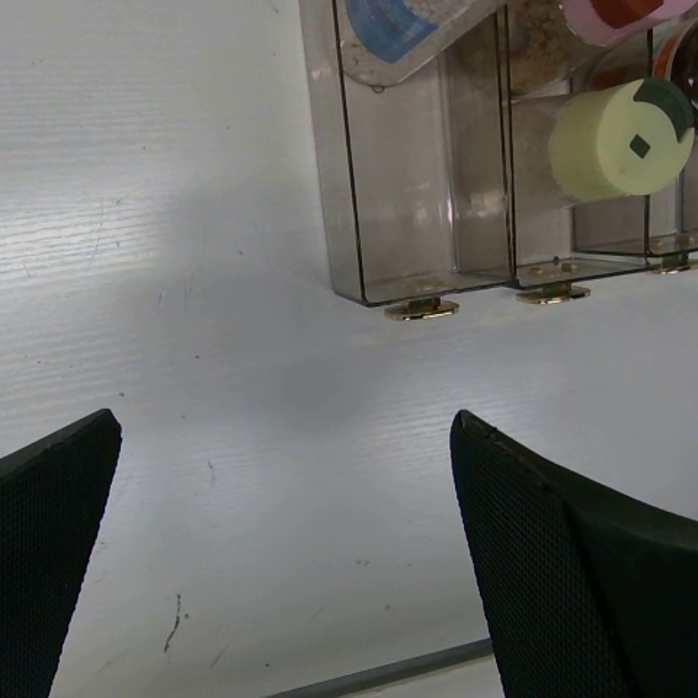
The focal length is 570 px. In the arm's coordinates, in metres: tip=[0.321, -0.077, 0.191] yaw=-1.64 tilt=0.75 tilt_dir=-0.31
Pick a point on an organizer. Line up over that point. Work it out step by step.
Organizer: pixel (415, 156)
Spot straight below the gripper: (223, 334)
Gap right in the picture ≈ 0.109 m
Gap up in the picture ≈ 0.102 m
Picture right, in the arm's axes = (cos(yaw), sin(yaw)) = (cos(-1.64), sin(-1.64)) = (-0.069, -0.998)
Picture up, in the arm's axes = (-sin(yaw), cos(yaw)) = (0.998, -0.069)
Move = gap right · picture right + gap up · picture up = 0.109 · (-0.069, -0.998) + 0.102 · (0.998, -0.069) = (0.094, -0.116) m
Target = tip + move = (0.321, -0.077) + (0.094, -0.116) = (0.415, -0.193) m
Distance to move = √(0.094² + (-0.116)²) = 0.149 m
Lined up before the move (within 0.02 m)? 0.149 ≥ 0.02, so no
